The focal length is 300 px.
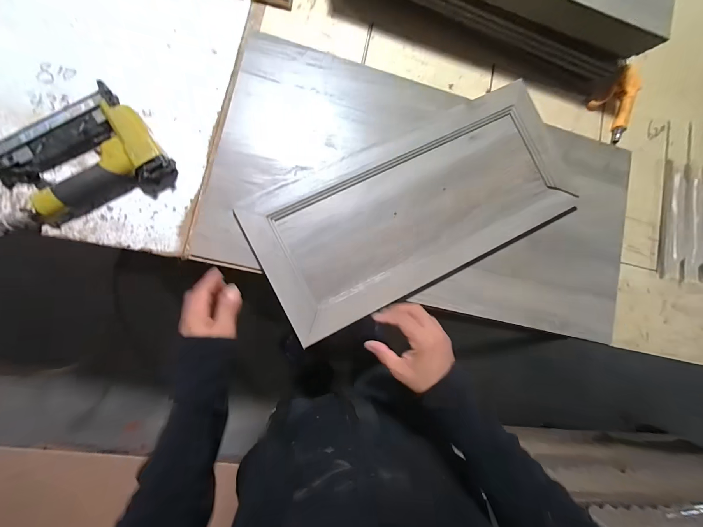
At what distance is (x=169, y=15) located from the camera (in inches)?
17.67

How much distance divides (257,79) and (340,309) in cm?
37.8

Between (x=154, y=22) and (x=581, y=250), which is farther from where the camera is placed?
(x=581, y=250)

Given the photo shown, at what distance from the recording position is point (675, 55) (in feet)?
1.970

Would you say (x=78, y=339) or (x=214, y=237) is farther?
(x=78, y=339)

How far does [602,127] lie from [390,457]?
0.685 m

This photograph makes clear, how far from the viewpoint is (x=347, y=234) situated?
464mm

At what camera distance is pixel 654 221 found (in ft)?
1.848

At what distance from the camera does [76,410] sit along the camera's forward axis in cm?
101.8

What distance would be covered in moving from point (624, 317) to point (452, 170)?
423 mm

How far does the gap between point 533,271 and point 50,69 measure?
2.636ft

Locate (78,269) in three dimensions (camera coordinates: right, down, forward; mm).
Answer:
(-1336, 31, 1446)

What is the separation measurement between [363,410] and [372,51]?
0.594 meters

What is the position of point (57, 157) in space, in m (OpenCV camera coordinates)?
(-0.404, -0.145, 0.407)

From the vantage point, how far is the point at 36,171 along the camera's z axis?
40.3 centimetres

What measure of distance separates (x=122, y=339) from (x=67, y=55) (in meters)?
1.003

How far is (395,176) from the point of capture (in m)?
0.470

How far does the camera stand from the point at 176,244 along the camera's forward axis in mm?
431

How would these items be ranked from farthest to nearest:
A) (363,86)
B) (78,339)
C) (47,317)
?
(78,339)
(47,317)
(363,86)

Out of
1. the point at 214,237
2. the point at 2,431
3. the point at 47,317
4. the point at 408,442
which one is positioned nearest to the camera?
the point at 408,442

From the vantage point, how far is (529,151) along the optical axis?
516mm

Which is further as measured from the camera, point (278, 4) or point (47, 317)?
point (47, 317)

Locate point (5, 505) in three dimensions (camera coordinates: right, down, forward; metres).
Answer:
(-1.110, 0.776, 0.948)
